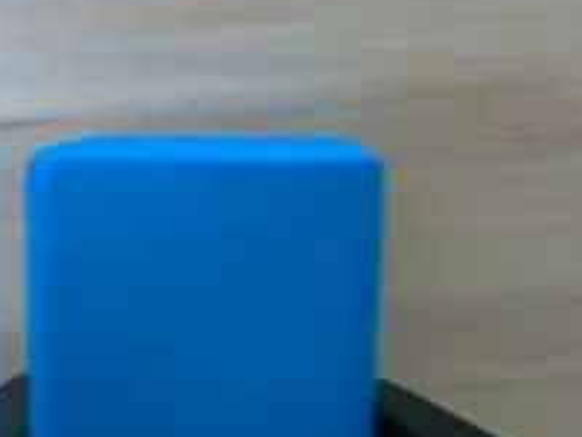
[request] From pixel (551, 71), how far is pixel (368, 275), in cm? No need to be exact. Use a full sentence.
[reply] The actual distance between pixel (551, 71) and pixel (368, 275) is close to 4 centimetres.
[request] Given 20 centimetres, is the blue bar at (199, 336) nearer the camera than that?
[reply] Yes
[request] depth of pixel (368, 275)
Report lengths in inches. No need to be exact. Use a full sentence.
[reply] From the viewpoint of this photo, pixel (368, 275) is 3 inches away.
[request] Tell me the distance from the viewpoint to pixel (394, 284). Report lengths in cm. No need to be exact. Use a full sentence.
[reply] Pixel (394, 284) appears at a camera distance of 11 centimetres.
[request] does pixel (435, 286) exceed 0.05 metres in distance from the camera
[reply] Yes
